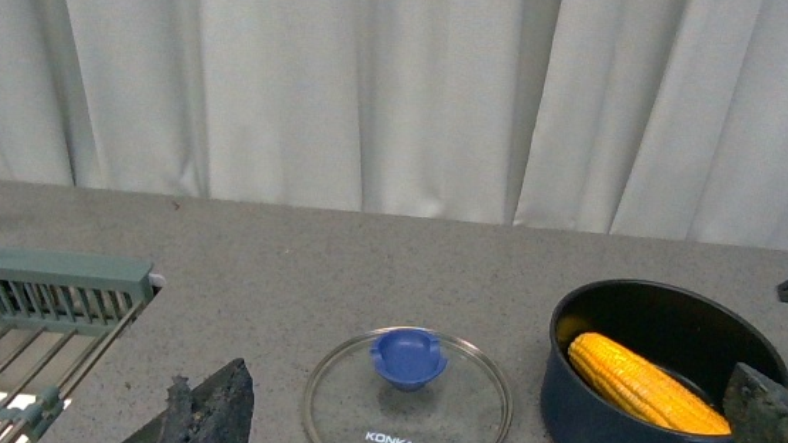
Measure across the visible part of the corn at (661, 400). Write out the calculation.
Actual size ≈ 12.8 cm
Opposite edges: (571, 347), (716, 433)
Apparent size = √((716 − 571)² + (433 − 347)²) = 169 px
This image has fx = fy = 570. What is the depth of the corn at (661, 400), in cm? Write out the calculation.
Depth = focal length × actual size ÷ apparent size = 570 × 12.8 ÷ 169 = 43.2 cm
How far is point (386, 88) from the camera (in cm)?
65.8
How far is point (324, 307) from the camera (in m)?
0.568
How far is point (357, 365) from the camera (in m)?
0.500
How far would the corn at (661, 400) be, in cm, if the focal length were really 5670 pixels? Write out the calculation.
Depth = focal length × actual size ÷ apparent size = 5670 × 12.8 ÷ 169 = 429.4 cm
